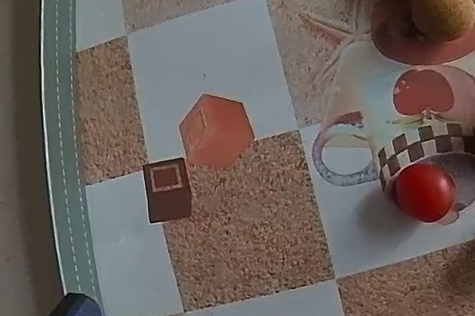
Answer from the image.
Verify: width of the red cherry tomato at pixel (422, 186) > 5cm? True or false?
False
